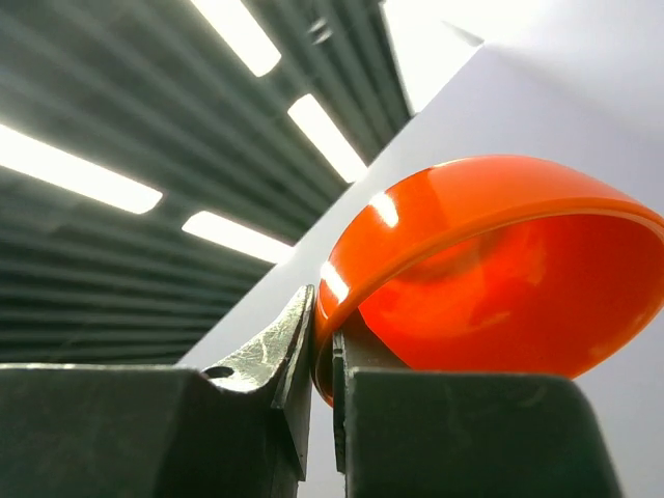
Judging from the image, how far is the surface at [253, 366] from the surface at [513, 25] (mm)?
761 millimeters
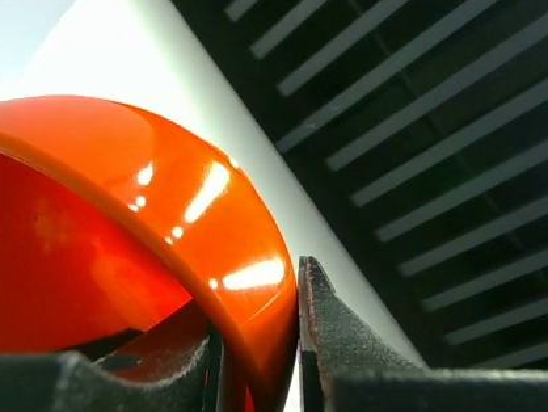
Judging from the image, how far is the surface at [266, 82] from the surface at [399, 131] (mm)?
503 millimeters
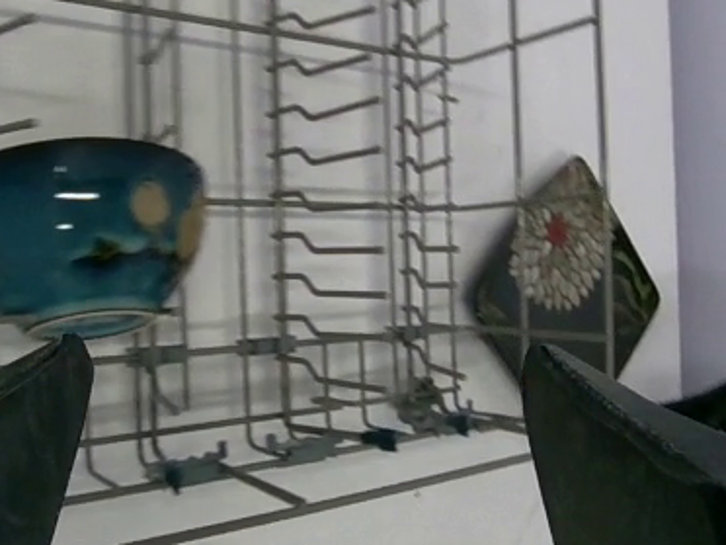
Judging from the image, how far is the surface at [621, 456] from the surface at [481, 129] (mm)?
562 millimeters
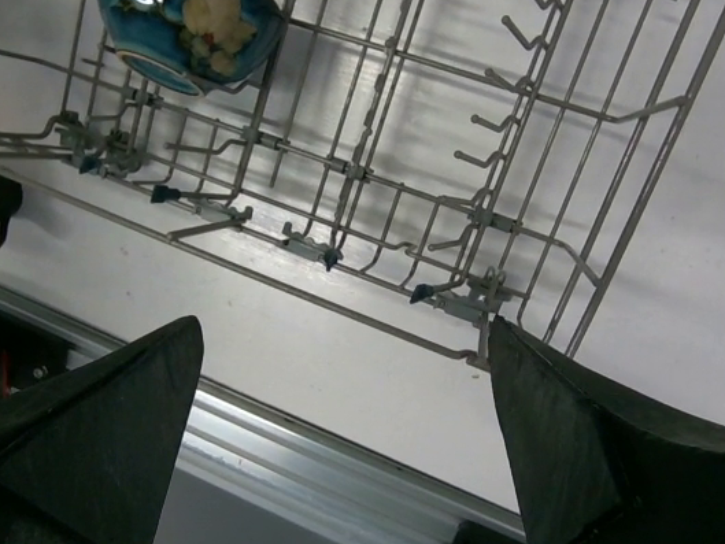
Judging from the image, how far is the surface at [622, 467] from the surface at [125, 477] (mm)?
87 millimeters
